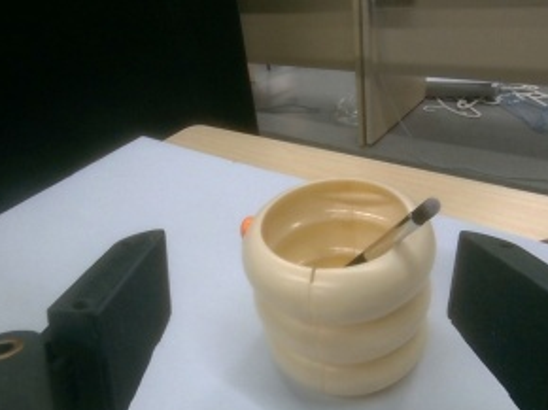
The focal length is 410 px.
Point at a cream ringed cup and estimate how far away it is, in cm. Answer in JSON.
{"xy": [337, 284], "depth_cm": 18.8}
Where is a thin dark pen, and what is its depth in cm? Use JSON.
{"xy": [393, 233], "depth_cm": 19.4}
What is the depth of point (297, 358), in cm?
23.7
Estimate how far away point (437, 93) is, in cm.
208.7
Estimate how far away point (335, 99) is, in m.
2.25
